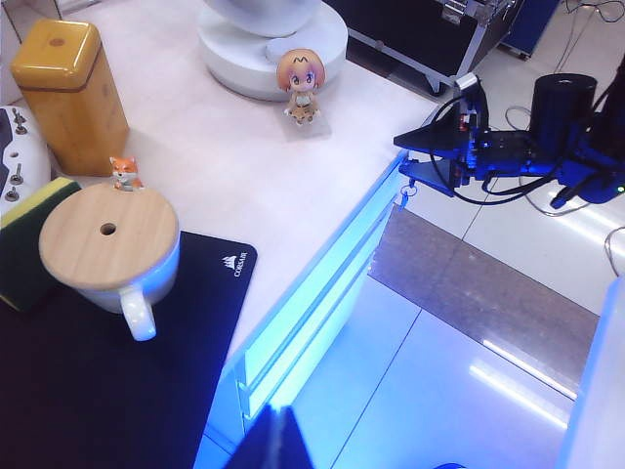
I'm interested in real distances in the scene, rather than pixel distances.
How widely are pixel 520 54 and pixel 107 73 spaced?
6.754 ft

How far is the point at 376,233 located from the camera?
789mm

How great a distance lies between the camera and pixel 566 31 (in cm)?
224.4

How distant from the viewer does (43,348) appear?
0.38 meters

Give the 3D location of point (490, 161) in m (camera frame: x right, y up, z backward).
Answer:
(0.204, 0.089, -0.535)

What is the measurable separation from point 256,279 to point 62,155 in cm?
24.4

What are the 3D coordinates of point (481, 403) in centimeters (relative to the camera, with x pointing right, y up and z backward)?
(41.0, -42.6, -113.4)

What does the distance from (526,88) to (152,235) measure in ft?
6.52

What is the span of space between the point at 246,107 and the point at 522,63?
6.165 feet

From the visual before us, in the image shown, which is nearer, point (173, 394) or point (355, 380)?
point (173, 394)

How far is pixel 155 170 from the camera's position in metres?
0.51

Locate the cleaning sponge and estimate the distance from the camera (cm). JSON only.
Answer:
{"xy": [30, 244], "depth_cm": 37.3}

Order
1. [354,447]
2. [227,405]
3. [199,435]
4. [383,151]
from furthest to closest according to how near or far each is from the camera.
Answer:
1. [354,447]
2. [227,405]
3. [383,151]
4. [199,435]

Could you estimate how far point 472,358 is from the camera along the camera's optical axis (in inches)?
47.27

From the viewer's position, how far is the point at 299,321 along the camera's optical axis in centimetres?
62.9

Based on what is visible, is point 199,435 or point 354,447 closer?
point 199,435

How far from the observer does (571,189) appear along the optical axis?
1.603 ft

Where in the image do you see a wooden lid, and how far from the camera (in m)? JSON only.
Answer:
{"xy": [108, 234], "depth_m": 0.364}

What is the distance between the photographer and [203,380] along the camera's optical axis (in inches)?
14.93
